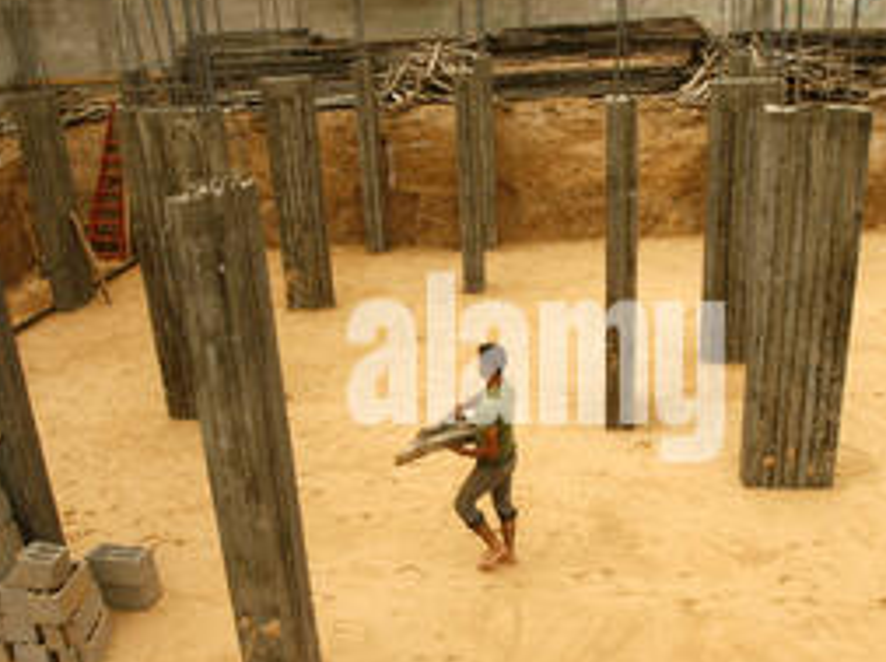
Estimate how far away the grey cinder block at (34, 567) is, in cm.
442.0
